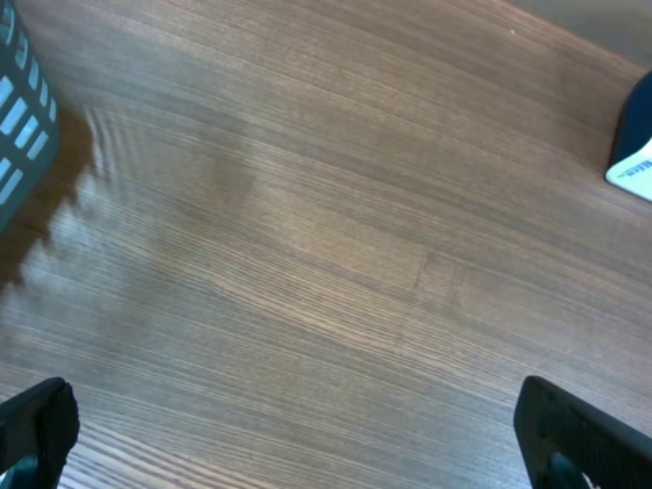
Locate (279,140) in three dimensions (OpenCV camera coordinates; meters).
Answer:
(-0.041, -0.089, 0.378)

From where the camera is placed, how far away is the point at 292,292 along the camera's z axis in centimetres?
35.7

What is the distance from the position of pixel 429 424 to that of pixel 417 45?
0.342 meters

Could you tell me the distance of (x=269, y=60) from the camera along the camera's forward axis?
15.36 inches

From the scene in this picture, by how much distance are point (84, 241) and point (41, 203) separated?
45 mm

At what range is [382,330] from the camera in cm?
36.9

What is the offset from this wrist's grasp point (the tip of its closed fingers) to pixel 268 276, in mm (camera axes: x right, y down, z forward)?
(-40, -8, 260)

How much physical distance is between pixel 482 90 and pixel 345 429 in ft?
1.099

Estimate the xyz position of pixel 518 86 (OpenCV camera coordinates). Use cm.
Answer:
(18.8, -15.5, 44.3)

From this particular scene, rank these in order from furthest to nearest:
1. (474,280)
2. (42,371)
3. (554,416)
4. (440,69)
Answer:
(440,69)
(474,280)
(42,371)
(554,416)

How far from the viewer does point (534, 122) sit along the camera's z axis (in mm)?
439

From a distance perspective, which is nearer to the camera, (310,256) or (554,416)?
(554,416)

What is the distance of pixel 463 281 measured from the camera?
393mm

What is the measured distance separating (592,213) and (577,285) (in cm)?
7.3

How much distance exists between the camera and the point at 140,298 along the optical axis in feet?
1.082

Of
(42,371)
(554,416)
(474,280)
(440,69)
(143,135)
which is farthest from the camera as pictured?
(440,69)

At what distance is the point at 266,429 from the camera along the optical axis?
0.334m

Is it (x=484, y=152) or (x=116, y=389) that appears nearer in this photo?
(x=116, y=389)

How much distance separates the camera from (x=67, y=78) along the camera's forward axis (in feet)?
1.139

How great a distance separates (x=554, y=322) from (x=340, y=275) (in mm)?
200

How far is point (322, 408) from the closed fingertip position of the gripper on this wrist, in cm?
26.9

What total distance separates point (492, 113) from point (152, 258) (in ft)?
1.107

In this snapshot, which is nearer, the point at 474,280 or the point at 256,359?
the point at 256,359

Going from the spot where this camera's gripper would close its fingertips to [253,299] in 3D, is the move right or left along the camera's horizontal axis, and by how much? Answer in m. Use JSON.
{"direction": "left", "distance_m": 0.051}

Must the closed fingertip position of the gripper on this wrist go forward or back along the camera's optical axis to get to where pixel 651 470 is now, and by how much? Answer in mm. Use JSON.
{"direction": "back", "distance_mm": 32}

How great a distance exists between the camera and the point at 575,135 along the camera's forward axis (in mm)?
447

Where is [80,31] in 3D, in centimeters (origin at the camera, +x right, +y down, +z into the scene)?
(-20.7, -18.0, 35.7)
